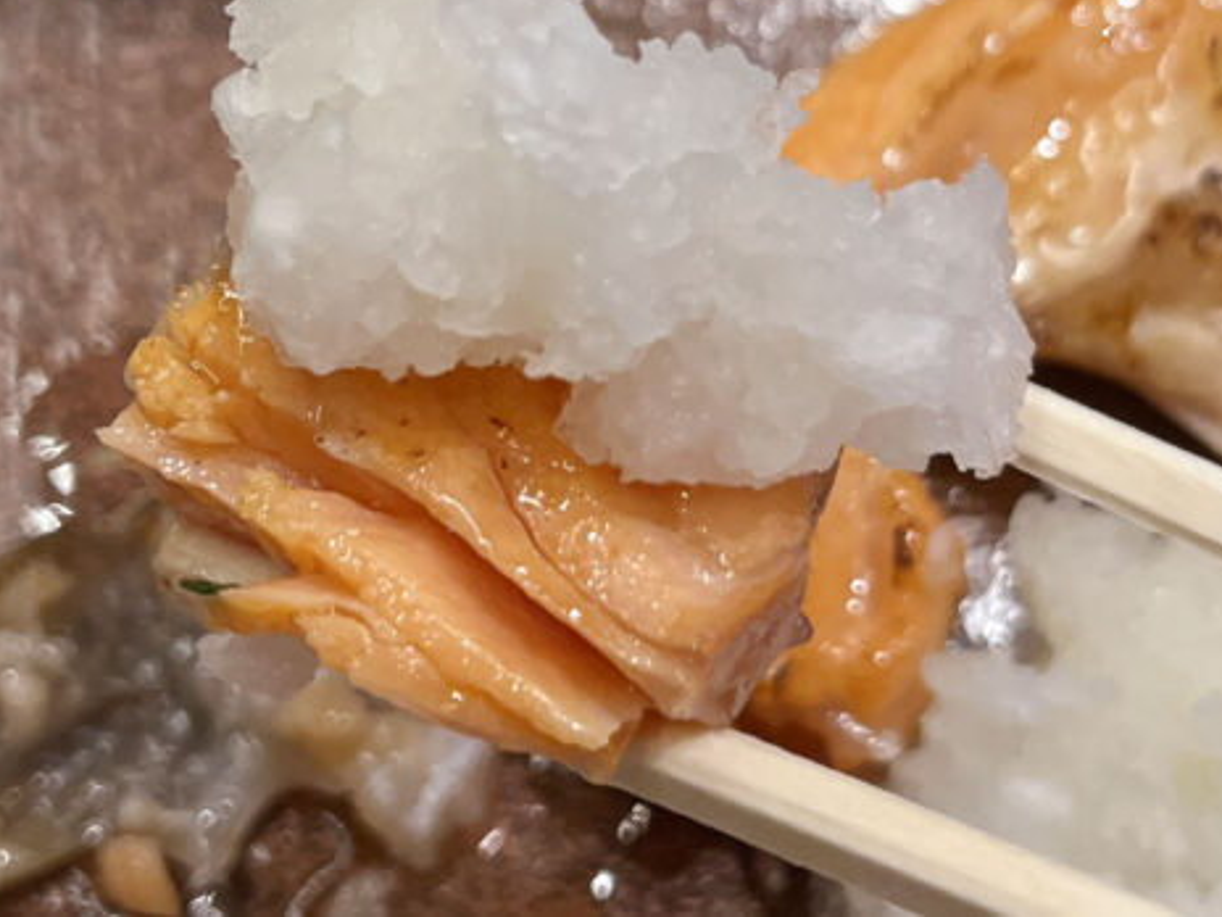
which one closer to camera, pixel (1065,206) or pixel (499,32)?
pixel (499,32)
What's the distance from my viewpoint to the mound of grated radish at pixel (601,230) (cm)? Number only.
12.5
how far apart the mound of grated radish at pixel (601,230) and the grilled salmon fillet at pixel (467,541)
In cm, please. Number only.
2.1
